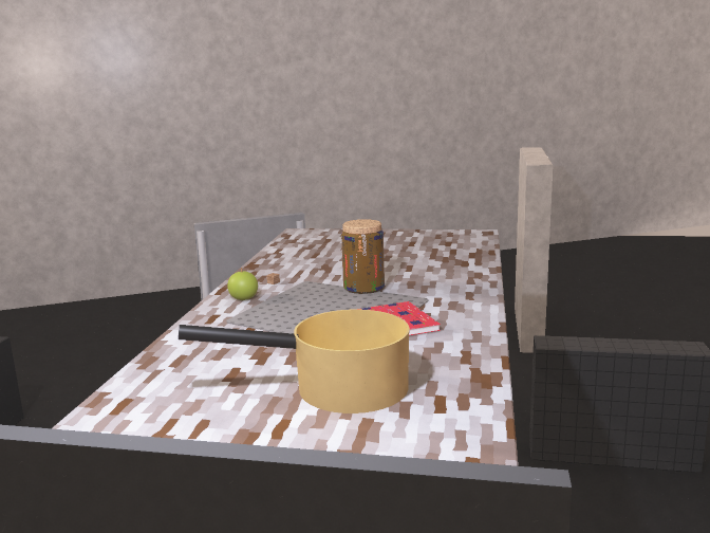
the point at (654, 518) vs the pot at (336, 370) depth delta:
1.23 m
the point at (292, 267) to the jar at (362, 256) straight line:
0.31 m
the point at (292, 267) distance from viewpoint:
1.71 m
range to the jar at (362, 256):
1.45 m
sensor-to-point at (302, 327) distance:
1.06 m
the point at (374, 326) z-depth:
1.11 m
